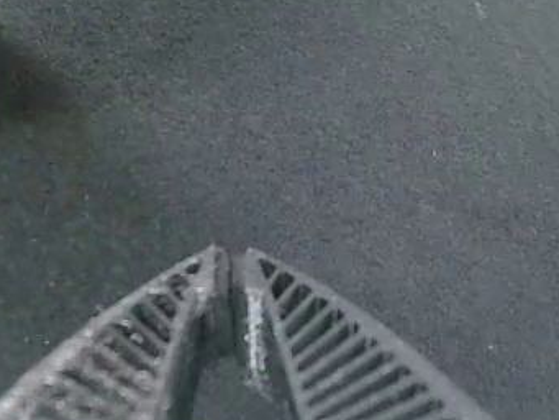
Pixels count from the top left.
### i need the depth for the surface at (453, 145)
Approximately 9.9 inches.

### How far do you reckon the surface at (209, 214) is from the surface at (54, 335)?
Approximately 2.1 inches.

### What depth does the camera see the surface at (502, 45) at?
Approximately 11.1 inches.

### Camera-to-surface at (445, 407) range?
Approximately 3.6 inches.

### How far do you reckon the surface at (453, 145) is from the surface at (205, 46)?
Approximately 3.5 inches.

